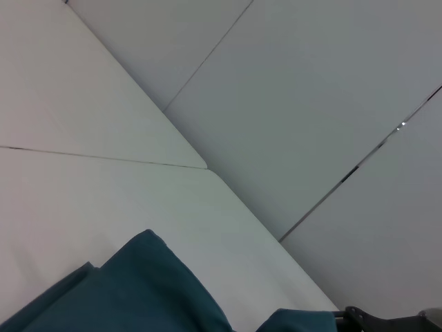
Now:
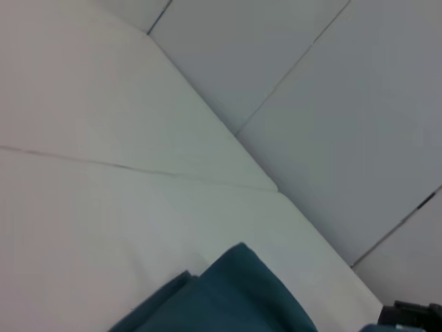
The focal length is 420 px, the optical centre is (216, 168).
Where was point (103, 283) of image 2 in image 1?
out of view
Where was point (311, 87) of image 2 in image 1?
[239, 60]
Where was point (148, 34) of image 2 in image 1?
[66, 3]
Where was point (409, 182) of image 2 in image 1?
[333, 155]
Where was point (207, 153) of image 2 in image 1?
[128, 131]
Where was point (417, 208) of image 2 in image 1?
[341, 181]
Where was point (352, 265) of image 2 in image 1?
[280, 240]
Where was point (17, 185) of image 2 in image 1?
out of view
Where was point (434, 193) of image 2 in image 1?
[357, 166]
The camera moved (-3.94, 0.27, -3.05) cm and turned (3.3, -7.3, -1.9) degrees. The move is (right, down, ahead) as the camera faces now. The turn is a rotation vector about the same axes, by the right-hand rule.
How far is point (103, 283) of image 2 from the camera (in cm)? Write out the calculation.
In image 1: out of view, so can't triangulate
Depth by eye ≈ 33.4 cm
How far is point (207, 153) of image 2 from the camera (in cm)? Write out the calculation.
In image 1: (128, 131)
Lens distortion: small
Corrected for the turn = (128, 131) rotated by (-3.3, 7.3, 1.9) degrees = (184, 154)
Parallax in x = 184 - 207 = -23 px
Pixels from centre = 184 - 216 = -32 px
Depth = (focal length * move right - pixels from centre * move ahead) / parallax = (420 * (-3.94) - (-32) * (-3.05)) / (-23) = (-1654.8 - 97.6) / (-23) = -1752.4 / (-23) = 76.2 cm
